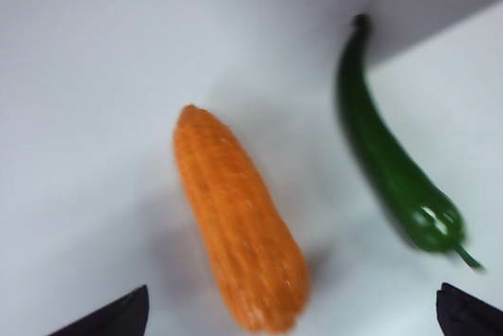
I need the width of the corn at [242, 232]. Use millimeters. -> 40 mm
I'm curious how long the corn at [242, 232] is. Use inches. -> 5.5 in
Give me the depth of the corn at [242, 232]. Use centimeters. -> 20.7 cm
